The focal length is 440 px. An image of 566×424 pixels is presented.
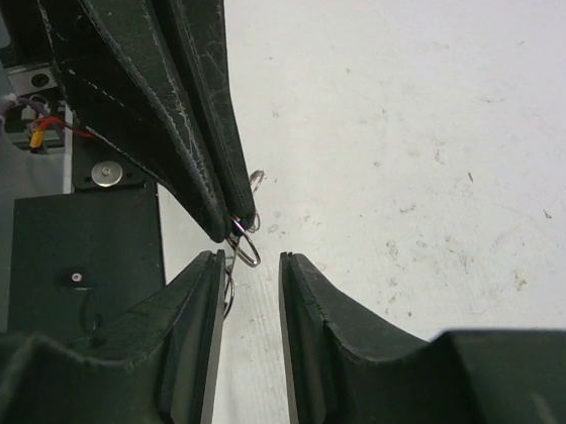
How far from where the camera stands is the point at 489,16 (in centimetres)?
63.8

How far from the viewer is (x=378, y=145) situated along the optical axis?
504 mm

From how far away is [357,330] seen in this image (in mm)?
80

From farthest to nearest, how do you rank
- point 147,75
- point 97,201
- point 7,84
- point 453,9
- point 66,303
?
point 453,9 > point 7,84 > point 97,201 > point 66,303 > point 147,75

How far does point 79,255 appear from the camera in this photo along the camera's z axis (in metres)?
0.39

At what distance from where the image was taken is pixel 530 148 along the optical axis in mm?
538

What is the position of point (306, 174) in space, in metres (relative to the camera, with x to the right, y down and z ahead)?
(0.025, -0.041, 0.472)

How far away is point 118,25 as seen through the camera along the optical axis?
111 millimetres

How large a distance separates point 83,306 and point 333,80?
0.38 meters

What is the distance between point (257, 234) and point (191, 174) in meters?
0.31

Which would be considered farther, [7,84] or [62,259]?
[7,84]

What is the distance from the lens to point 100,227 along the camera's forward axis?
0.41 m

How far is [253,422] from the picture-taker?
1.177 ft

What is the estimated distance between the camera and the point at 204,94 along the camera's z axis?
125mm

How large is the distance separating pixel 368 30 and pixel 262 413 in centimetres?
48.2

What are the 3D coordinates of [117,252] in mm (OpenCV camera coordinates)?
(-153, 38, 397)

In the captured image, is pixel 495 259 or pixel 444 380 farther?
pixel 495 259

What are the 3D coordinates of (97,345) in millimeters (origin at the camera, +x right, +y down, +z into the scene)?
(-30, 22, 70)

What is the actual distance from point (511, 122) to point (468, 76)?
0.08 metres

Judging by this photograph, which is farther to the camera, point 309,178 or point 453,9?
point 453,9

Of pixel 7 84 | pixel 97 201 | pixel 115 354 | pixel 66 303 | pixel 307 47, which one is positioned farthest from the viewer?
pixel 307 47

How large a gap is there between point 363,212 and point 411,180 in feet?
0.24

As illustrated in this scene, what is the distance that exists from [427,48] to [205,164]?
546 millimetres
